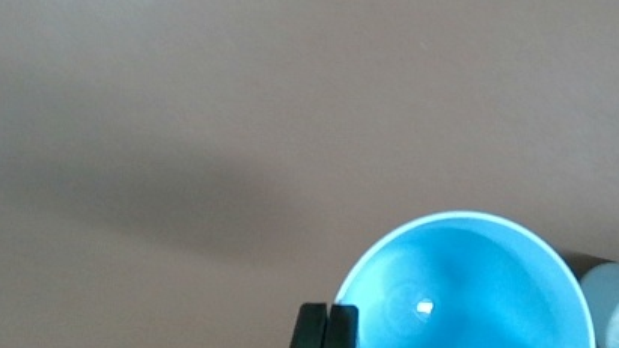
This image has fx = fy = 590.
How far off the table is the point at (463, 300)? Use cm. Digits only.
22.6
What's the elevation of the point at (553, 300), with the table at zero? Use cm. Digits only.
26.8
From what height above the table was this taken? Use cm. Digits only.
44.1
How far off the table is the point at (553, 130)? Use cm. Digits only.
0.0
